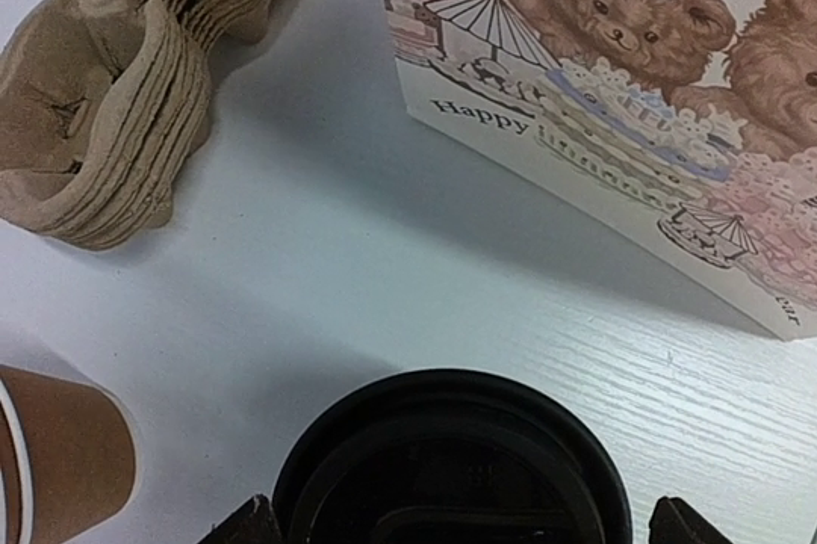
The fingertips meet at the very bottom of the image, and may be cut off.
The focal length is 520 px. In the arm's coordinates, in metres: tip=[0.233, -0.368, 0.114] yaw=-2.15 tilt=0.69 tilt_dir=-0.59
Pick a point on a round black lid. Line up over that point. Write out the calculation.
Round black lid: at (451, 510)
Where the gripper would land: (468, 528)
Error right in the picture: about -0.004 m
Error up in the picture: about 0.004 m
Picture right, in the arm's axes = (cos(yaw), sin(yaw)) = (cos(-2.15), sin(-2.15)) = (-0.547, -0.837)
Picture up, in the arm's axes = (-sin(yaw), cos(yaw)) = (0.837, -0.547)
Move = error right * picture right + error up * picture up = -0.004 * (-0.547, -0.837) + 0.004 * (0.837, -0.547) = (0.006, 0.001) m
Target = tip + move = (0.233, -0.368) + (0.006, 0.001) = (0.239, -0.367) m
Distance to move = sqrt(0.006^2 + 0.001^2) = 0.006 m
Lined up to begin with (within 0.02 m)? 0.006 < 0.02, so yes
